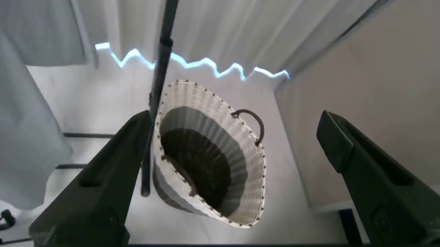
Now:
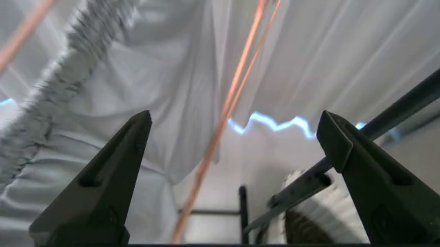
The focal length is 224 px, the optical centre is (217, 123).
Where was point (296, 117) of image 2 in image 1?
[206, 58]
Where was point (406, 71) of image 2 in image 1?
[289, 12]
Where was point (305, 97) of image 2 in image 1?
[210, 33]
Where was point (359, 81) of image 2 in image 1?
[254, 18]
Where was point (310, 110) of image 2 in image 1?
[216, 51]
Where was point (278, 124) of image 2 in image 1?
[188, 62]
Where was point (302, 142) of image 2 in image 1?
[210, 80]
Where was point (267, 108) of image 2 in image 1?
[176, 43]
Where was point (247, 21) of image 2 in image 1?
out of view
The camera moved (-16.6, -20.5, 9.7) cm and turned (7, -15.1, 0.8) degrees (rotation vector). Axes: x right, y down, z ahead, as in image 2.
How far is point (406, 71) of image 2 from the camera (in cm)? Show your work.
In image 1: (289, 12)
Lens distortion: too large to triangulate
Estimated depth ≈ 92.5 cm
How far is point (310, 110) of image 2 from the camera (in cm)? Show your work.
In image 1: (216, 51)
Lens distortion: small
With the camera's turn undone = (216, 51) rotated by (-7, 15.1, -0.8) degrees = (275, 78)
Parallax in x = 275 − 310 = -35 px
Pixels from centre = 275 − 217 = 58 px
Depth = (focal length × move right − pixels from centre × move ahead) ÷ parallax = (224 × (-16.6) − 58 × 9.7) ÷ (-35) = (-3718.4 − 562.6) ÷ (-35) = -4281 ÷ (-35) = 122.3 cm
